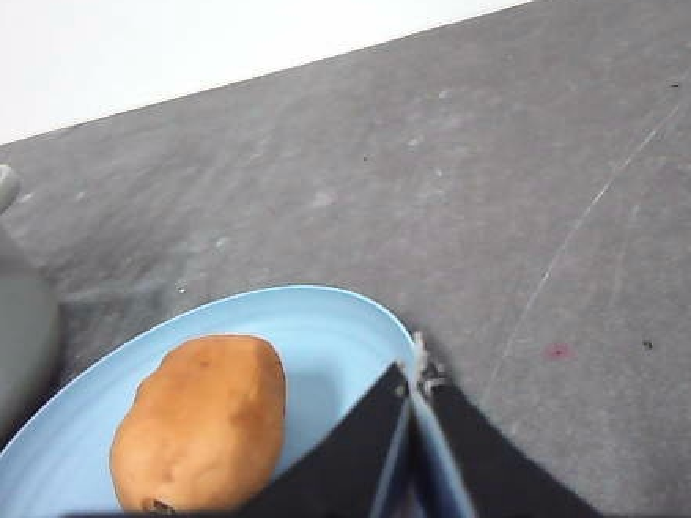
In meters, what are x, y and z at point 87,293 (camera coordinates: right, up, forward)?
(-0.175, -0.023, 0.507)

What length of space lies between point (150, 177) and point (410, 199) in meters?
0.294

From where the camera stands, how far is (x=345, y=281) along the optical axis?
40.7 cm

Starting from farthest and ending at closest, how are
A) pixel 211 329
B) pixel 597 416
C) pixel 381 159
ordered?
pixel 381 159, pixel 211 329, pixel 597 416

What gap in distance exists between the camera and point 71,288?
0.519m

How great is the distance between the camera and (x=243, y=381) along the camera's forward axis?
27.9 cm

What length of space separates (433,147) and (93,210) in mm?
308

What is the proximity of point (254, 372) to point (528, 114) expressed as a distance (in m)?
0.308

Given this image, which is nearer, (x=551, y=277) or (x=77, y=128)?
(x=551, y=277)

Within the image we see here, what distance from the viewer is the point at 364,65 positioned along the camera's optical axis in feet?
2.360

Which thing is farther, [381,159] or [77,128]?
[77,128]

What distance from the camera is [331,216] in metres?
0.478

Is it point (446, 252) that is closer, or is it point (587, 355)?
point (587, 355)

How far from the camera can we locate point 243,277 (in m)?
0.451

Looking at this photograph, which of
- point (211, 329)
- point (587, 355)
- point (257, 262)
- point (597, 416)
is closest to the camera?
point (597, 416)

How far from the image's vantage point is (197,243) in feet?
1.680

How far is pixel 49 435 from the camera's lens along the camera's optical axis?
35.1cm

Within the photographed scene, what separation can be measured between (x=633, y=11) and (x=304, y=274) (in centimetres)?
38.6

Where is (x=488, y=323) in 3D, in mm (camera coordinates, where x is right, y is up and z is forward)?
(68, -31, 334)

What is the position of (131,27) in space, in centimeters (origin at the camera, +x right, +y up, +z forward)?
(-23.8, 26.0, 81.9)

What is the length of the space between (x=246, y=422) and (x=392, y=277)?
0.487ft

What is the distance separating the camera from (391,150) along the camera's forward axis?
53.0cm

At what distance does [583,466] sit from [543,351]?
64 mm
